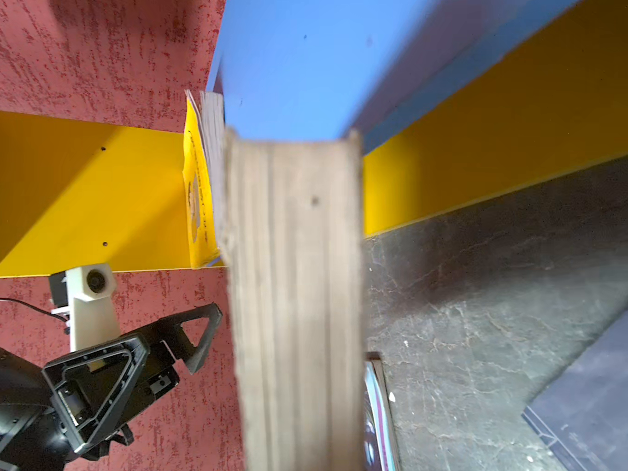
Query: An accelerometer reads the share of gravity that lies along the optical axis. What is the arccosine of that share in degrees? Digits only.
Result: 62
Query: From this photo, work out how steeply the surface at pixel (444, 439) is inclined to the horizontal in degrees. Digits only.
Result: 0
